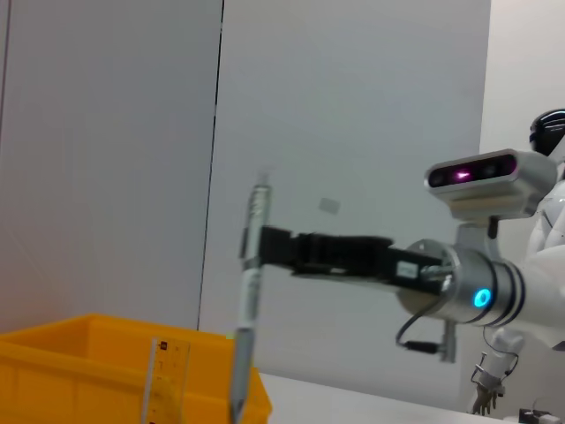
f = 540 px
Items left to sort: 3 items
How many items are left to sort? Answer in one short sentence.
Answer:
There are 3 items left to sort.
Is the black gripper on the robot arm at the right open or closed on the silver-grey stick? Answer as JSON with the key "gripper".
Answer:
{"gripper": "closed"}
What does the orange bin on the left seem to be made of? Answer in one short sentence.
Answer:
The orange bin seems to be made of plastic.
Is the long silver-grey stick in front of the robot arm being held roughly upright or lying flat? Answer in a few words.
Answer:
Roughly upright
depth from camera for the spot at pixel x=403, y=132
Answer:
The camera is 77.7 centimetres from the spot at pixel x=403, y=132.
